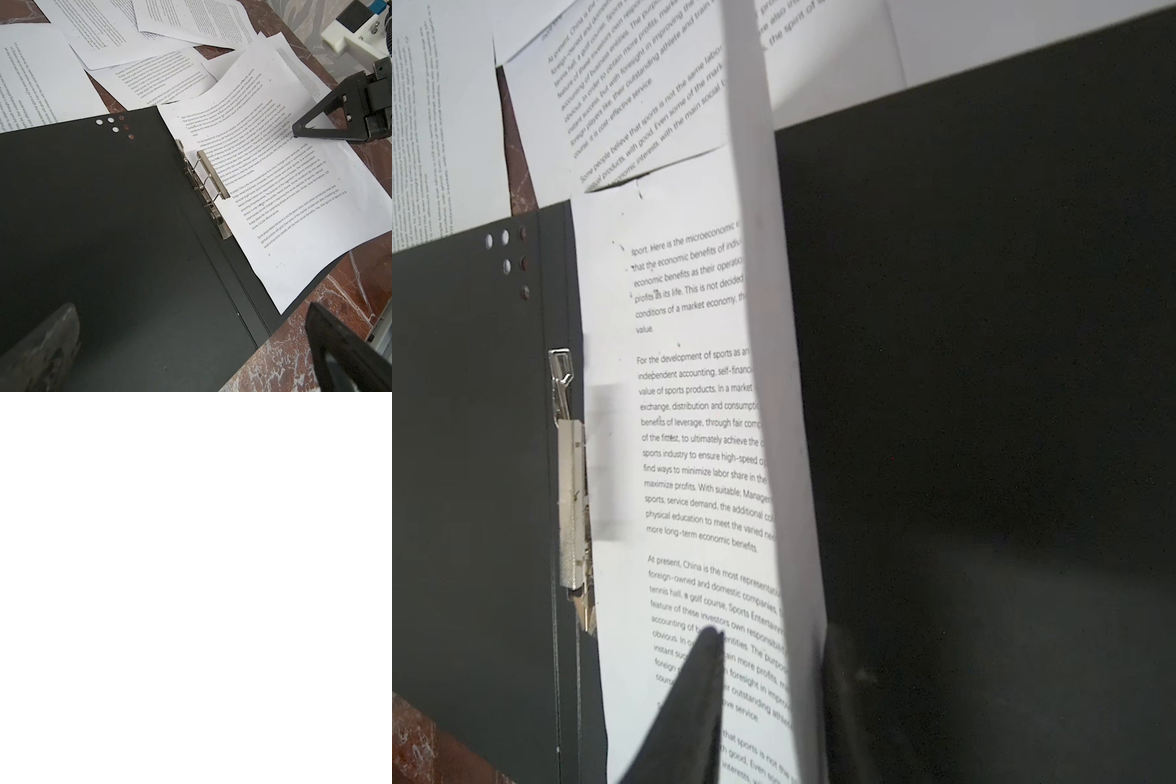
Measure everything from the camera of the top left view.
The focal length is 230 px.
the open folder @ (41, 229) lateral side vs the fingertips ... left
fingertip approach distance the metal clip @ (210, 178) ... 198 millimeters
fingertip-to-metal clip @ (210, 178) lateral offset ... 27 millimeters right
